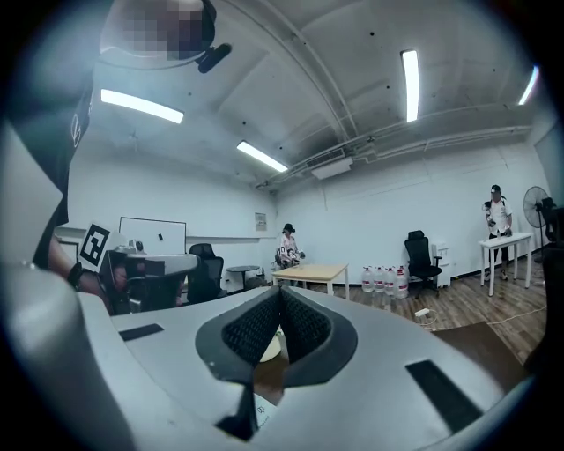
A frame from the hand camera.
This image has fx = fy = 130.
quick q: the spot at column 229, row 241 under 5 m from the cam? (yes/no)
Yes.
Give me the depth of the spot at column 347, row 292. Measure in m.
2.076 m from the camera.
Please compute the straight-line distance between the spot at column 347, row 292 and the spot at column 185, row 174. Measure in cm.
I'd say 409.4 cm.
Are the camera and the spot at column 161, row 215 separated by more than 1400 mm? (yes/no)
Yes.
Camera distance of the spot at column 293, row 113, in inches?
Its depth is about 81.3 in.
